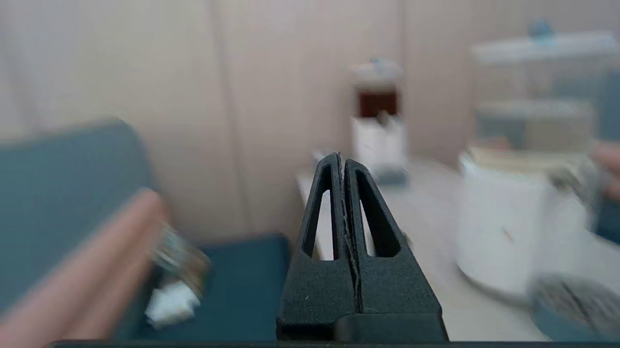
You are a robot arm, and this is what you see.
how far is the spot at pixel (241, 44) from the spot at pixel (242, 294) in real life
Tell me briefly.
roughly 97 centimetres

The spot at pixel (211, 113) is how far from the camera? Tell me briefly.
About 134 centimetres from the camera.

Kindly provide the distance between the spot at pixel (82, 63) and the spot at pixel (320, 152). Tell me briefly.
Approximately 100 centimetres.

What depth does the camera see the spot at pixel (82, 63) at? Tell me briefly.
Roughly 117 centimetres from the viewpoint.

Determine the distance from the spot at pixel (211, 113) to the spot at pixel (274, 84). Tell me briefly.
About 30 centimetres apart.

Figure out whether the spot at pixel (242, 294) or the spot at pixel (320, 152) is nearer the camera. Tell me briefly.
The spot at pixel (242, 294) sits closer.

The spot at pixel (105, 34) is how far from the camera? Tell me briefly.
The depth is 116 centimetres.

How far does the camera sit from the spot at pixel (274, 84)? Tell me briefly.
135 centimetres, roughly.

